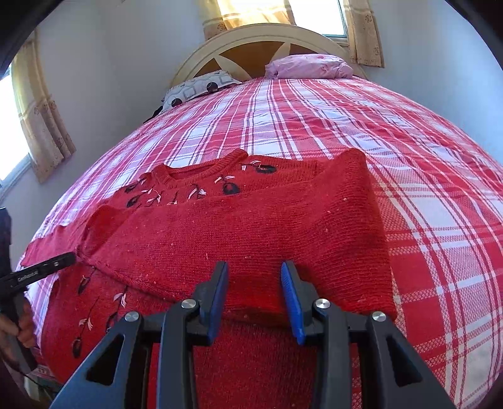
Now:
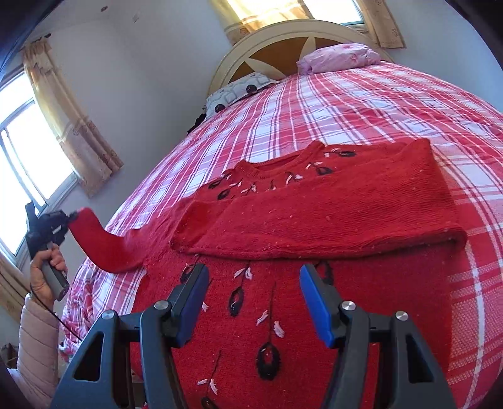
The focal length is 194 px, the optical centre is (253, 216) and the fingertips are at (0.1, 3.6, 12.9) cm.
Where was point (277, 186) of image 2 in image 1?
[179, 200]
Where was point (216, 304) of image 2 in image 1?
[97, 325]
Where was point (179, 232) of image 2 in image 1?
[83, 239]
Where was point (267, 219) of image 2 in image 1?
[152, 241]
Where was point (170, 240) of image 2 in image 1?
[77, 246]
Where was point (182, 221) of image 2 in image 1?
[87, 227]
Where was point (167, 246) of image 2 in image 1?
[75, 251]
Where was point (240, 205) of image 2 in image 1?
[138, 218]
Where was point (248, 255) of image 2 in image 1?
[124, 280]
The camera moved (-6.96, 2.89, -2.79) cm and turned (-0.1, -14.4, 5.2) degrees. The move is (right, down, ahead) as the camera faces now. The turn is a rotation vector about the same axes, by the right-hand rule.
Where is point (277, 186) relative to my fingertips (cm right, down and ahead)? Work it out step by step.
Match in image 1: (179, 200)
Lens distortion: too large to triangulate
Depth by eye ≈ 27.2 cm
Right of the camera ≈ 3.5 cm
Down from the camera ≈ -4.3 cm
Offset = (right, down, depth) - fingertips = (3.5, -4.3, 27.2) - (0.1, 3.6, 12.9) = (3.4, -7.9, 14.3) cm
Would closing now pinch that exact spot? no
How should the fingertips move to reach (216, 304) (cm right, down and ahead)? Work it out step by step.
Match in image 1: (97, 325)
Lens distortion: too large to triangulate
Depth by eye ≈ 17.7 cm
Right of the camera ≈ -3.7 cm
Down from the camera ≈ 8.7 cm
Offset = (right, down, depth) - fingertips = (-3.7, 8.7, 17.7) - (0.1, 3.6, 12.9) = (-3.8, 5.1, 4.8) cm
Would closing now pinch that exact spot? no
